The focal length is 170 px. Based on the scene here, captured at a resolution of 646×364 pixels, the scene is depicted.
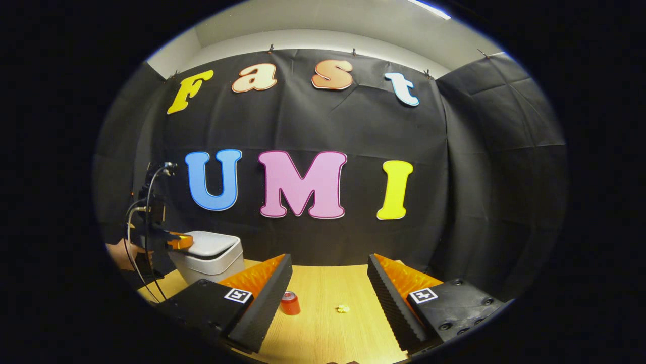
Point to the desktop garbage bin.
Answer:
(209, 260)

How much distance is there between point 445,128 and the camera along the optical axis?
0.68 meters

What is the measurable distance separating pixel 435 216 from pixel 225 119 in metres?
1.18

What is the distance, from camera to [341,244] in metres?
0.69

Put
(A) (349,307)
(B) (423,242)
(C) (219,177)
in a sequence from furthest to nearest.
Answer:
(B) (423,242)
(C) (219,177)
(A) (349,307)

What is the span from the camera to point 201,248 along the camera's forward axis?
28.6 centimetres

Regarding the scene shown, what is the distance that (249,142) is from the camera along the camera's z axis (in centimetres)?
58.1

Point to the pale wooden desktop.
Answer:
(323, 328)

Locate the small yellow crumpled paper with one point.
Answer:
(343, 309)

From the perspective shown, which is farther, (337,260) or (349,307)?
(337,260)

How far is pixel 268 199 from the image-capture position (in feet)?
2.02

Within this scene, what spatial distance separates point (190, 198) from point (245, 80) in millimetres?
707

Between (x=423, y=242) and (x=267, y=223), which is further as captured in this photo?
(x=423, y=242)

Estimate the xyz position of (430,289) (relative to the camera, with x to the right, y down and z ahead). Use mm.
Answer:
(63, 69, 59)

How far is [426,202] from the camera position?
70.2cm

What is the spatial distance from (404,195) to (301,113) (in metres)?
0.61

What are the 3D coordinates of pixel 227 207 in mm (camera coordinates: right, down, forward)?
(-421, 100, 601)

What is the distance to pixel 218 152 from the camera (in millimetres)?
566

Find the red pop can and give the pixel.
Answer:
[289, 304]

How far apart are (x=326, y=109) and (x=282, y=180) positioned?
0.38 meters

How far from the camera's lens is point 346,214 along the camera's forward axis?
66.3cm
